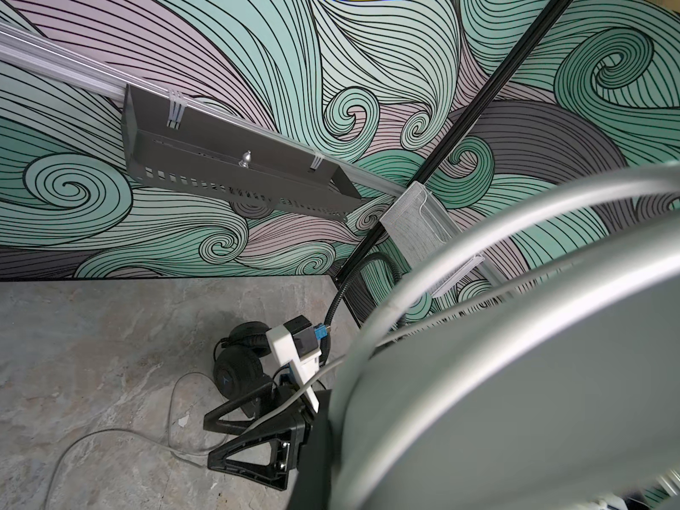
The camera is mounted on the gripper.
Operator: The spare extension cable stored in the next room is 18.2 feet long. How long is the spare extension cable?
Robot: The spare extension cable is 18.2 feet long.
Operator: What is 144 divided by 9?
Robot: 144 divided by 9 is 16.
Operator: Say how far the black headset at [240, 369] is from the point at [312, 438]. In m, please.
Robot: 0.509 metres
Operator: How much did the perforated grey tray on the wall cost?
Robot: Can't tell from the photo.
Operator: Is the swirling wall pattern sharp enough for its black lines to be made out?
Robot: Yes, the black lines of the swirling pattern are clear enough to make out.
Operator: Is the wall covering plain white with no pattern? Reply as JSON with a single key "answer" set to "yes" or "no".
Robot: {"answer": "no"}
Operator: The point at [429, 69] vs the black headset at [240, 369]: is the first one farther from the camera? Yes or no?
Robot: yes
